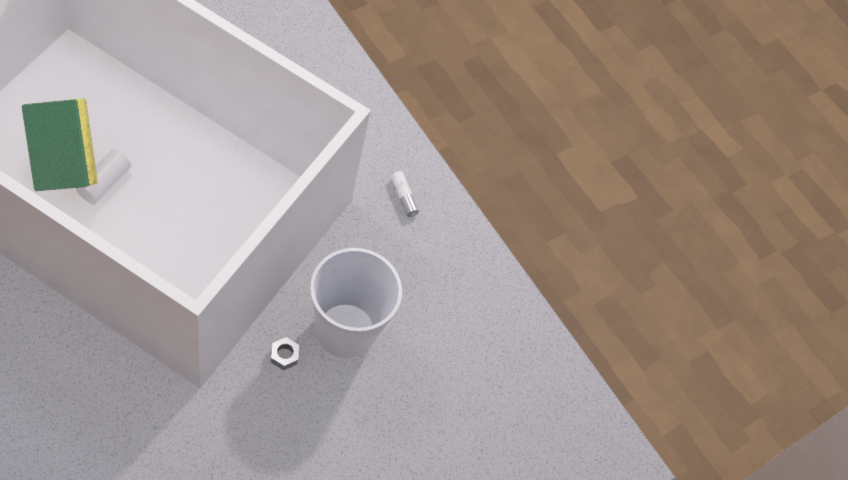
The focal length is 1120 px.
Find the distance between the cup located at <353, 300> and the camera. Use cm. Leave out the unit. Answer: 112.5
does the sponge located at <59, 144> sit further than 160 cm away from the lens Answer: no
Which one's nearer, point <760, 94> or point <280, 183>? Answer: point <280, 183>
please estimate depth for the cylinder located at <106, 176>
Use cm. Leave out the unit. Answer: 113.0
